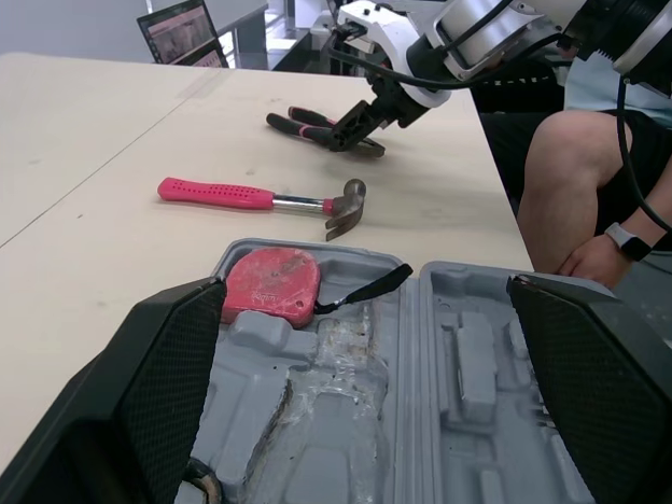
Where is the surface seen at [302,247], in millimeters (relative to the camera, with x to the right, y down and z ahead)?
(-24, -3, 287)

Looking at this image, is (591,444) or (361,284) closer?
(591,444)

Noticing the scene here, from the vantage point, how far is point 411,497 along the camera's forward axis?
0.550 ft

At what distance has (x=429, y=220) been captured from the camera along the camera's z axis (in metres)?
0.355

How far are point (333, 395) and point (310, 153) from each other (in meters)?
0.296

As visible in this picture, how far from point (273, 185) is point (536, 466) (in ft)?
0.982

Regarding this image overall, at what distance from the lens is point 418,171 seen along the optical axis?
421 mm

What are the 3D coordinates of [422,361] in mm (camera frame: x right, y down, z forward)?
(44, 56, 219)

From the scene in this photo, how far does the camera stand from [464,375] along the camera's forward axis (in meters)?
0.211

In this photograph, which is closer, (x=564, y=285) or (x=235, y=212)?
(x=564, y=285)

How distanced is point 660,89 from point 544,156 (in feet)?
1.646

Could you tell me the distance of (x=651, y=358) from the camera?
0.202 ft

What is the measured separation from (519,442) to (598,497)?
136 millimetres

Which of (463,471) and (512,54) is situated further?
(512,54)

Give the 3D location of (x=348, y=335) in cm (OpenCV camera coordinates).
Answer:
(0.6, 4.8, 24.2)

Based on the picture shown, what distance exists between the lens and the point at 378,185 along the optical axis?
1.303 feet

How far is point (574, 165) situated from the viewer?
0.745 m

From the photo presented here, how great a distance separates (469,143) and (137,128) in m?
0.381

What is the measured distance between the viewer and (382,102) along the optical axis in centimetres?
38.1

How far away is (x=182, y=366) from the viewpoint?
74 millimetres

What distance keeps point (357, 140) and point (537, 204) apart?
0.524 metres

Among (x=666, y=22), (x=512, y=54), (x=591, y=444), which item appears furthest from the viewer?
(x=512, y=54)

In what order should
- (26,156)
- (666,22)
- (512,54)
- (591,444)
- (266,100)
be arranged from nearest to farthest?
1. (591,444)
2. (666,22)
3. (512,54)
4. (26,156)
5. (266,100)
